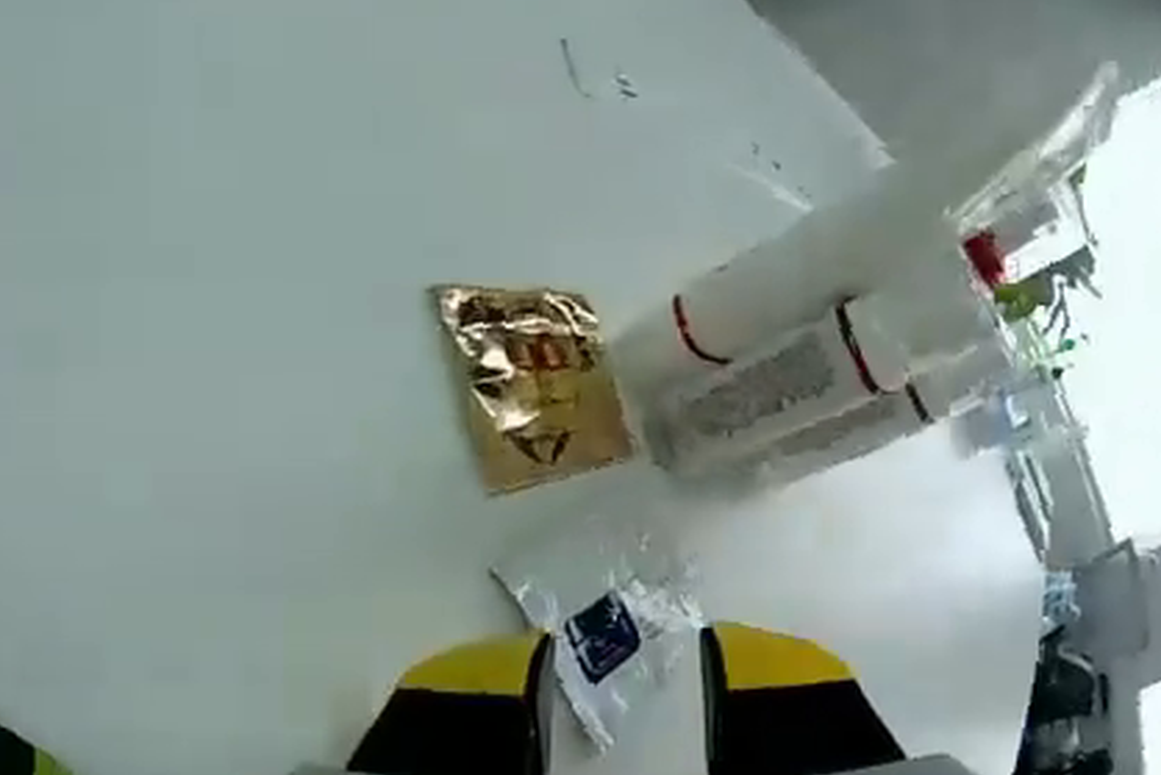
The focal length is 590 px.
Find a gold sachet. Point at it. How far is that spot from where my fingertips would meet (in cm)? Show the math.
Where the fingertips would meet: pixel (609, 591), depth ≈ 12.4 cm
Gold sachet: pixel (543, 398), depth ≈ 18.0 cm
Forward = object depth − fingertip depth = 18.0 − 12.4 = 5.6 cm
Right of the fingertips ≈ -2.2 cm
Down from the fingertips ≈ -4.0 cm
Distance = √(forward² + right² + down²) = √(5.6² + (-2.2)² + (-4.0)²) = 7.2 cm
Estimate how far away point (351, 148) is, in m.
0.167
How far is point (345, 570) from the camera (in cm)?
11.9
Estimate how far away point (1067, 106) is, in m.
0.105
